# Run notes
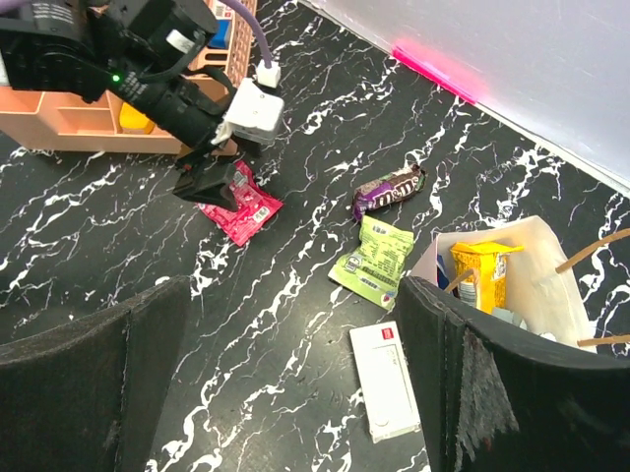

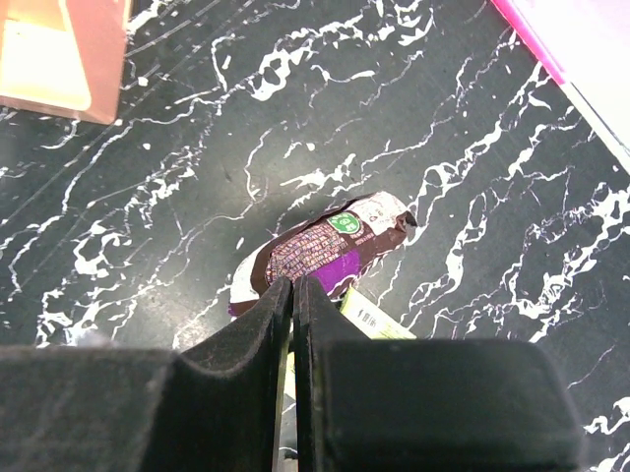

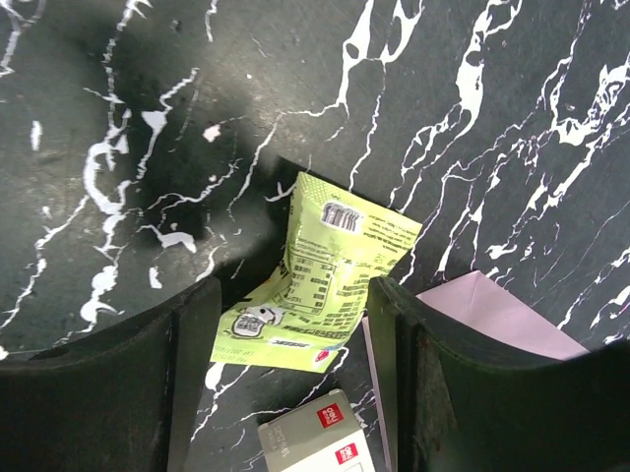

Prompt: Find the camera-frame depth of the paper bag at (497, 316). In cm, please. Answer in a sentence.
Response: The paper bag at (497, 316) appears at a camera distance of 20.2cm.

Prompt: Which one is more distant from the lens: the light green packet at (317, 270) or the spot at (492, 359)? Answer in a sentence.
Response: Comparing the light green packet at (317, 270) with the spot at (492, 359), the object at greater depth is the light green packet at (317, 270).

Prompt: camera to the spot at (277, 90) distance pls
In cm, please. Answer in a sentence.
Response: From the lens, the spot at (277, 90) is about 15.3cm away.

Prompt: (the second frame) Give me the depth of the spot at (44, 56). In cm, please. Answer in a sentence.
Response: Judging by eye, the spot at (44, 56) is 27.9cm from the camera.

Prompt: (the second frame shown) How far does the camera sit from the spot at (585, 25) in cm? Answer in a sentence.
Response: The z-distance from the camera to the spot at (585, 25) is 29.9cm.

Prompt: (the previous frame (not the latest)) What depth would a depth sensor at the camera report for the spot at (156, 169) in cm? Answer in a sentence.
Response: The spot at (156, 169) has a depth from the camera of 29.6cm.

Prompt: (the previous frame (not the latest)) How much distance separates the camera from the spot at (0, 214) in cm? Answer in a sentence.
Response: The camera sees the spot at (0, 214) at a depth of 28.5cm.

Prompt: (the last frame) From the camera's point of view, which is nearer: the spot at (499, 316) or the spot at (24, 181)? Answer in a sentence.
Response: Comparing the spot at (499, 316) with the spot at (24, 181), the nearer to the camera is the spot at (24, 181).

